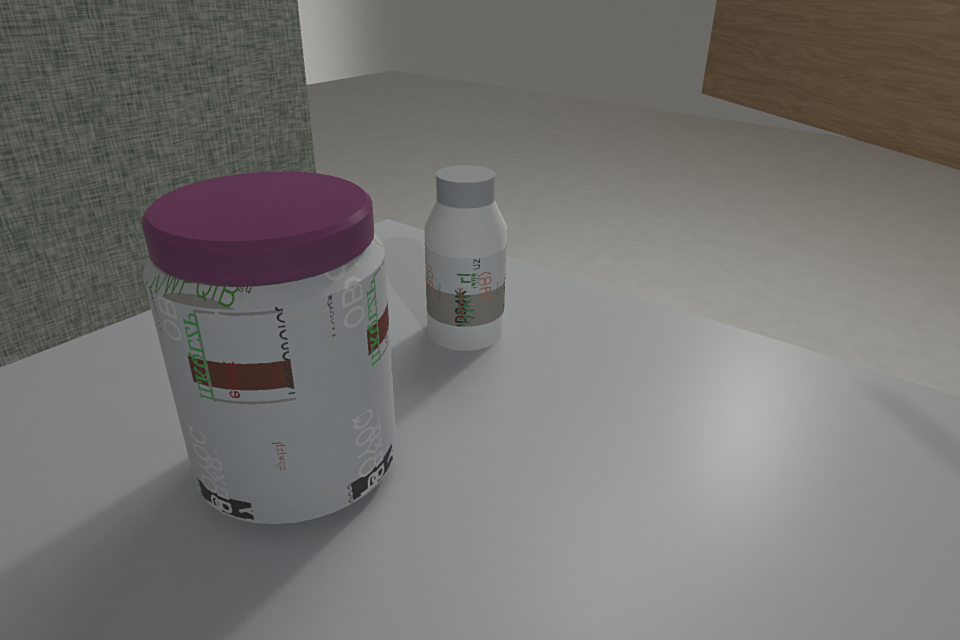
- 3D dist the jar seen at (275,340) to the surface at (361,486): 7.5 cm.
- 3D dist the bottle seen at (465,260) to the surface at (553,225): 237.4 cm.
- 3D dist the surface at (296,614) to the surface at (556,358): 18.7 cm.
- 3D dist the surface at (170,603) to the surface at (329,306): 11.2 cm.
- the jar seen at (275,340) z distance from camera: 21.0 cm.
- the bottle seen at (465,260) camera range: 33.8 cm.
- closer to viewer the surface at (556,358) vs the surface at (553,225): The surface at (556,358).
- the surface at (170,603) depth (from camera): 22.2 cm.
